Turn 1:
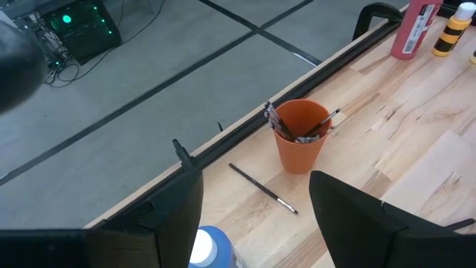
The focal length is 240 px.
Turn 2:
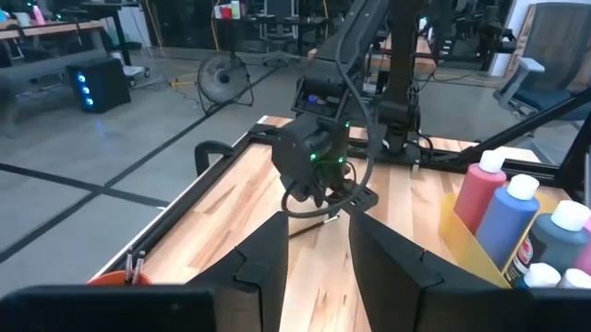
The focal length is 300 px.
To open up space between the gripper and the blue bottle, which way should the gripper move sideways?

Left.

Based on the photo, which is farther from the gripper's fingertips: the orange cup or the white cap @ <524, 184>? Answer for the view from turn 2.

The white cap.

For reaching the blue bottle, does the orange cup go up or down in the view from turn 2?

Up.

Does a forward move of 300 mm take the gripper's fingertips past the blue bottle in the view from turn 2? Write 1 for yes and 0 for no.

1

